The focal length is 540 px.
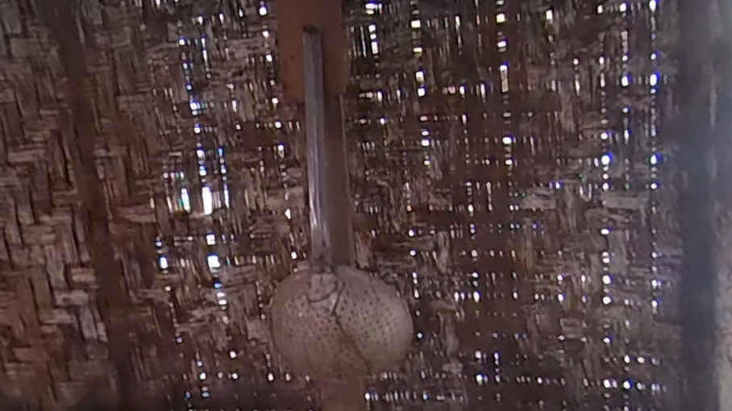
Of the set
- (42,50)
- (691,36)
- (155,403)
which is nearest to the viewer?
(691,36)

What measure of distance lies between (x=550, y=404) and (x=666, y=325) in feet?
0.702

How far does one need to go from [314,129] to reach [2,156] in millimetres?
597

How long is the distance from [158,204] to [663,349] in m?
0.800

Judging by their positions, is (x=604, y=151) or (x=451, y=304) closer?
(x=604, y=151)

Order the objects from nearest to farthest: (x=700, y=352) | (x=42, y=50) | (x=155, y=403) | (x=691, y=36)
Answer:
(x=691, y=36) < (x=700, y=352) < (x=42, y=50) < (x=155, y=403)

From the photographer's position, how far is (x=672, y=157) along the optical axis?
74.0 cm

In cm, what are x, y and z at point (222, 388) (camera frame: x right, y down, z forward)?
(-24.9, 31.8, 94.3)

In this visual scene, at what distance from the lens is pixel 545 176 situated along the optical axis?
805mm

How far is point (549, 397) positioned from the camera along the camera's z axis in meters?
0.859

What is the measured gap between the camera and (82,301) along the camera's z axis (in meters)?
0.930

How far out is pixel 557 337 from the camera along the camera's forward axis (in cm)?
84.4

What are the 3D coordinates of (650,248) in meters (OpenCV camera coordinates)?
(0.409, 0.062, 0.782)

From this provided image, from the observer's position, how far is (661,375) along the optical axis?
805mm

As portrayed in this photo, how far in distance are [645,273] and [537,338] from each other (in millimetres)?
186

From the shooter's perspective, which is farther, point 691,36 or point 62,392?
point 62,392

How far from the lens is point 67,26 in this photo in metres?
0.851

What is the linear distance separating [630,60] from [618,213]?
0.214 meters

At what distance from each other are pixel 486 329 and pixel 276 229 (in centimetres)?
36.9

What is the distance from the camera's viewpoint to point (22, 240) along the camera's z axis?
3.018 ft

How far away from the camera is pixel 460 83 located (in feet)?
2.600

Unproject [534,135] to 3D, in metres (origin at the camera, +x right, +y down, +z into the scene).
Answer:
(0.247, -0.102, 0.798)

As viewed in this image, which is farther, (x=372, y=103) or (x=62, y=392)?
(x=62, y=392)
